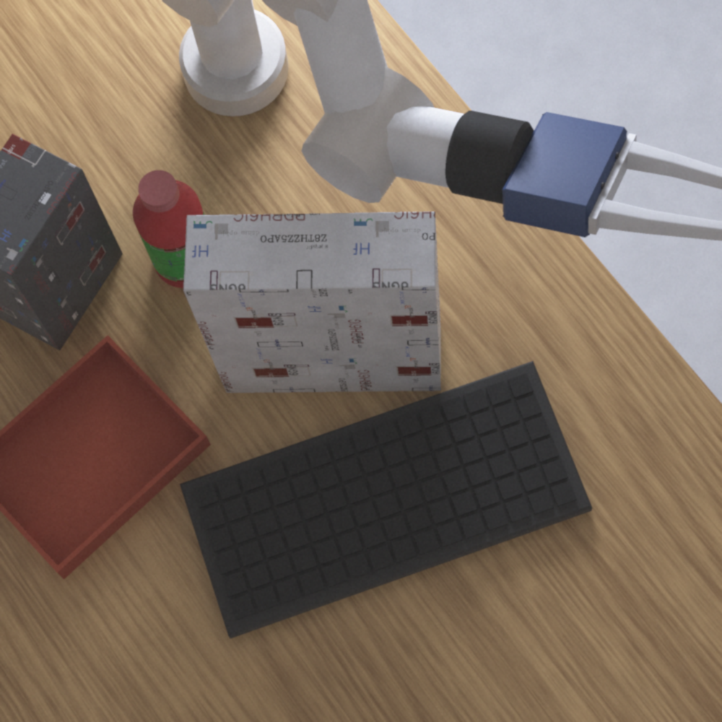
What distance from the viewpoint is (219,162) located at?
59.83 inches

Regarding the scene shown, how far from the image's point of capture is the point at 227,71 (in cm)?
149.4

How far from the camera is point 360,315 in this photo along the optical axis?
4.188ft

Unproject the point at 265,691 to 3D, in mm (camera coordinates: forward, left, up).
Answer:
(1368, 74, -255)

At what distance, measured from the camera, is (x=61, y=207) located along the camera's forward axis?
4.391ft

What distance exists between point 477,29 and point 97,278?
127.7cm

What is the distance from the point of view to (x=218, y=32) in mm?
1431

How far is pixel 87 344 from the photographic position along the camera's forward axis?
1.471 m

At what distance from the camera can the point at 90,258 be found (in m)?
1.437

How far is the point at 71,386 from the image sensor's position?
57.36 inches

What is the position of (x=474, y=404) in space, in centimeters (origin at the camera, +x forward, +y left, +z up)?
(141.7, -9.1, -3.5)

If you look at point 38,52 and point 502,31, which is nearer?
point 38,52

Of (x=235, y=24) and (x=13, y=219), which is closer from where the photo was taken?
(x=13, y=219)

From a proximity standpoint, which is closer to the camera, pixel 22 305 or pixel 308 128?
pixel 22 305

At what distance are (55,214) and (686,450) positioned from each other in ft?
1.731

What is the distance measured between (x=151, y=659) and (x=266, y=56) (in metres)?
0.516

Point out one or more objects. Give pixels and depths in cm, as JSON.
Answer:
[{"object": "tray", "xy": [91, 455], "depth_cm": 143.6}]

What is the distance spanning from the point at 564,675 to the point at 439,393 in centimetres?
24.4
